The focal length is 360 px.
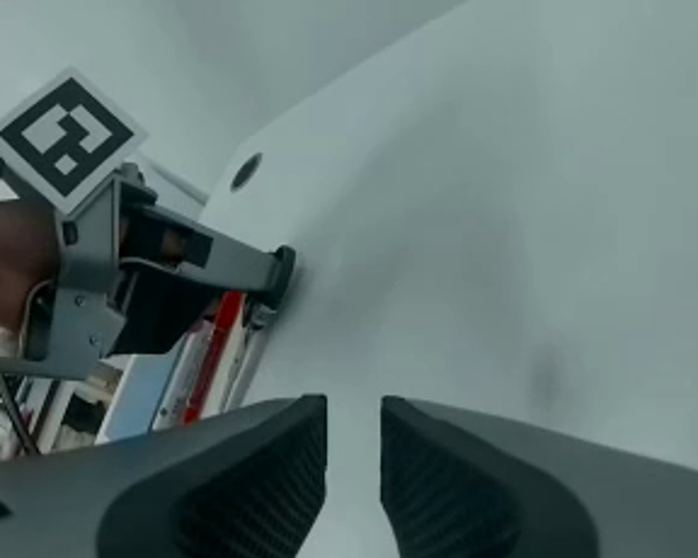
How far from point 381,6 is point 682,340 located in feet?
2.005

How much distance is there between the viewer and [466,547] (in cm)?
7.3

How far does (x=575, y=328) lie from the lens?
12.7cm

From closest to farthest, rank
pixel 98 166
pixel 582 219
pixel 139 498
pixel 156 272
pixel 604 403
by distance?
pixel 139 498 → pixel 604 403 → pixel 582 219 → pixel 98 166 → pixel 156 272

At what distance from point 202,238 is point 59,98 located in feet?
0.379

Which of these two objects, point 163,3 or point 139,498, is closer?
point 139,498

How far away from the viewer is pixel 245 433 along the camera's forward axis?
8.5cm

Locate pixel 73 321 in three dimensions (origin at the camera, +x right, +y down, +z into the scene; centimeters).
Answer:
(-14.5, 2.7, 17.1)

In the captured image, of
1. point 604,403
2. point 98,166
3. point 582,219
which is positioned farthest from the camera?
point 98,166

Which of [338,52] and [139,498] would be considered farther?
[338,52]

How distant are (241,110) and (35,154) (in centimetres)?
77.8

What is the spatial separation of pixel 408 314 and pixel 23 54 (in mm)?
1477

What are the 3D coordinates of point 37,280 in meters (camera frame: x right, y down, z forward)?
(-0.166, 0.007, 0.163)

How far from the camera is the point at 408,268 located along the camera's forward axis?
0.200m

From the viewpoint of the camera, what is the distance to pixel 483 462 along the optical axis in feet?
0.242

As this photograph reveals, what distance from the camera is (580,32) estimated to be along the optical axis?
0.581 ft

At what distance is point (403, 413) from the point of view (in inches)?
4.08

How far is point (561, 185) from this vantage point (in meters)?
0.154

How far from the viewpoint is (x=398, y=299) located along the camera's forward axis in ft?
0.640

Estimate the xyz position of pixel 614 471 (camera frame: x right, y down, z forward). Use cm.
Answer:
(5.2, 4.0, 6.2)

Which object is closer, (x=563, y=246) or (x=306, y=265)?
(x=563, y=246)

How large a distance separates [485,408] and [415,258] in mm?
89

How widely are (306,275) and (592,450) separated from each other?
215 millimetres
